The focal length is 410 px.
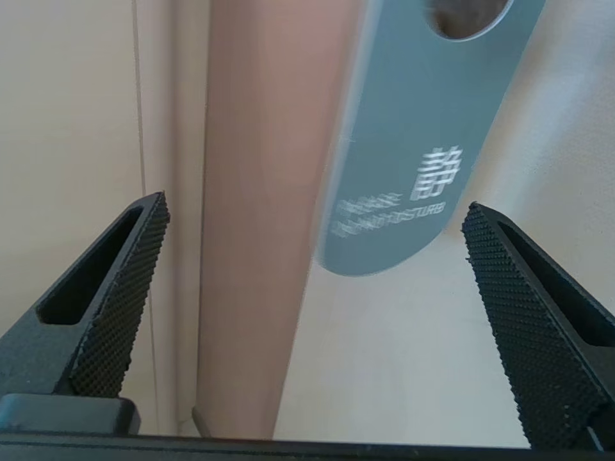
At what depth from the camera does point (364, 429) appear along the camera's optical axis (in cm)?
37.7

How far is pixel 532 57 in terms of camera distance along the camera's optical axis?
7.57 inches

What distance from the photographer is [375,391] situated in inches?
13.63

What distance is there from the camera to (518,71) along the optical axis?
7.78 inches

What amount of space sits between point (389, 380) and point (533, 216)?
176 millimetres

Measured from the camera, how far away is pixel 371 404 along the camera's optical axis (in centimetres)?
35.6

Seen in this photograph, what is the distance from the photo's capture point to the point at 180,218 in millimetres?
506

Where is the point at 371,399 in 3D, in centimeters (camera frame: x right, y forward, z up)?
(5.4, 35.3, -14.3)

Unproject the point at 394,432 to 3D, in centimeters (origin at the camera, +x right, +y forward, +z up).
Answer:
(7.0, 34.2, -16.6)

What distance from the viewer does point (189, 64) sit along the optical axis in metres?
0.39

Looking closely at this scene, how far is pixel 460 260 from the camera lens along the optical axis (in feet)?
0.81

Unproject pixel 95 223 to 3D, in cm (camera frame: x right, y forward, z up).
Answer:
(-23.7, 44.2, 0.7)

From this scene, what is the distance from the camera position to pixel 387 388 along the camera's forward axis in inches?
13.06
